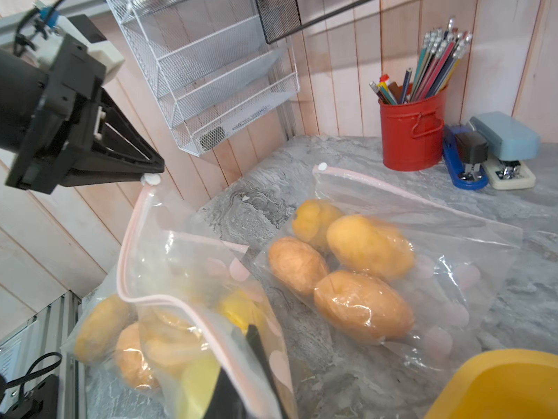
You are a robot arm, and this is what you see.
farther from lens, the white slider near 151,178 or the spot at 53,212: The spot at 53,212.
closer: the spot at 111,161 or the spot at 247,167: The spot at 111,161.
deeper of the spot at 476,366 and the spot at 357,164: The spot at 357,164.
depth reading for the spot at 378,335: 24 centimetres.
